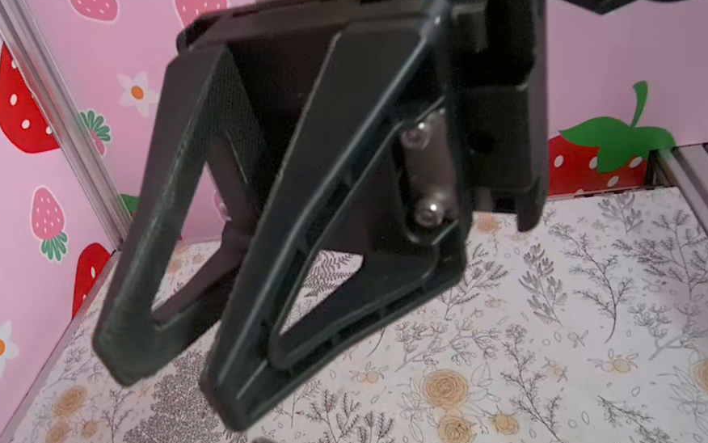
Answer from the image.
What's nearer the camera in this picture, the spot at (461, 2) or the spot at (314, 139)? the spot at (314, 139)
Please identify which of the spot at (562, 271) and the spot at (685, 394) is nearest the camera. the spot at (685, 394)
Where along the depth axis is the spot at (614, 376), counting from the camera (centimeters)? 48.7 cm
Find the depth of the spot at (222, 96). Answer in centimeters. 13.7 cm
